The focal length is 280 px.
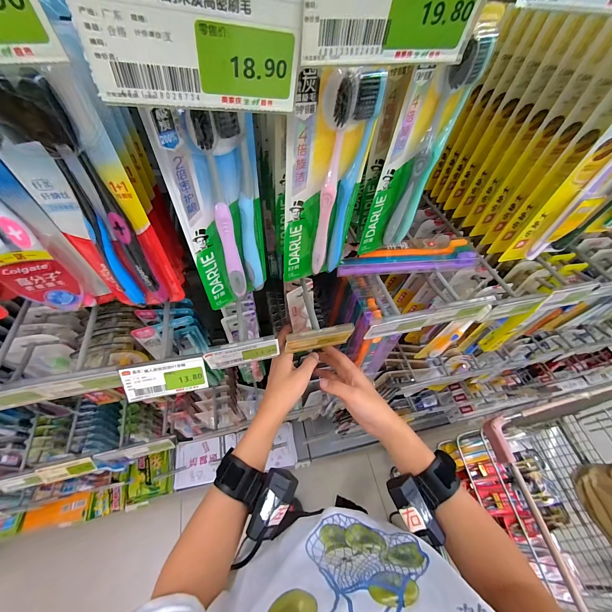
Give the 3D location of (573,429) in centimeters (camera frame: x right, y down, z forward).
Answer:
(92.8, 42.7, 96.8)

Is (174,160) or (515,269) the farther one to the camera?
(515,269)

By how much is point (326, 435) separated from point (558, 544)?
72.4cm

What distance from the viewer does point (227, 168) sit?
199 millimetres

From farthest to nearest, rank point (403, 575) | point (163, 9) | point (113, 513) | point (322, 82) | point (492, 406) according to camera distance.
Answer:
point (492, 406) → point (113, 513) → point (403, 575) → point (322, 82) → point (163, 9)

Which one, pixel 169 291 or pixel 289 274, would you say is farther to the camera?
pixel 289 274

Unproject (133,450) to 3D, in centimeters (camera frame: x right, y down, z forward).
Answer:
(-30.8, 25.7, 49.8)

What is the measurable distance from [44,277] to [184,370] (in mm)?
145

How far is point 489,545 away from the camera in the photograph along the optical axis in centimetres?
29.2

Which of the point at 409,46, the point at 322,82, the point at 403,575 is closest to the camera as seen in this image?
the point at 409,46

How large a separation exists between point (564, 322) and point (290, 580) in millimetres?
706

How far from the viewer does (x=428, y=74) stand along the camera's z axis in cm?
19.5

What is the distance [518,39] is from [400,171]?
195 mm

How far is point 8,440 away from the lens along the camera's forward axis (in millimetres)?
535

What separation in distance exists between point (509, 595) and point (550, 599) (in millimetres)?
32

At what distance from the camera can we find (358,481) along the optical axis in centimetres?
114.6

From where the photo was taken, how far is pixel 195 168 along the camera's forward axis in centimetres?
18.7

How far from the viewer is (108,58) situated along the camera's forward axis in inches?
4.11

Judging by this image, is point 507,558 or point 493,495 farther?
point 493,495

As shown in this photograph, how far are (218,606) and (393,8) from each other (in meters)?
0.45

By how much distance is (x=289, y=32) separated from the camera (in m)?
0.11

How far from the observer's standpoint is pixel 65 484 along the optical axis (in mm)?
739

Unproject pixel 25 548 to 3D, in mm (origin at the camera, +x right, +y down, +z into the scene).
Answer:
(-967, 834, 962)
